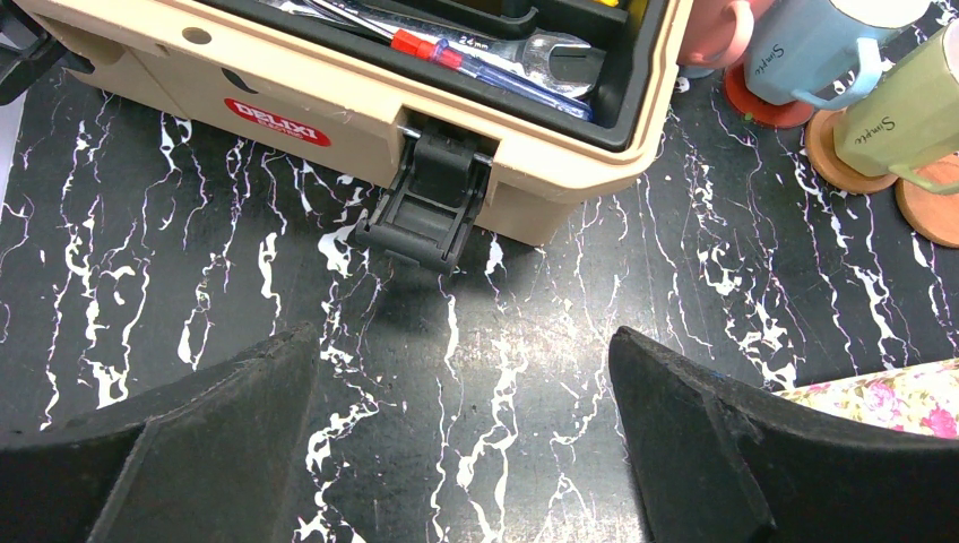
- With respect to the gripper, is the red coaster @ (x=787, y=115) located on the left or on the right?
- right
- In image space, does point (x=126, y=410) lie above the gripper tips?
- no
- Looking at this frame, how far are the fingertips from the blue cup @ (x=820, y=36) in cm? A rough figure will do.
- 39 centimeters
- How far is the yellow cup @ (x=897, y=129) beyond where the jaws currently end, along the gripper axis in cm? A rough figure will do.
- 24 centimeters
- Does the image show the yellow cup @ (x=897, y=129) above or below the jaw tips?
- above
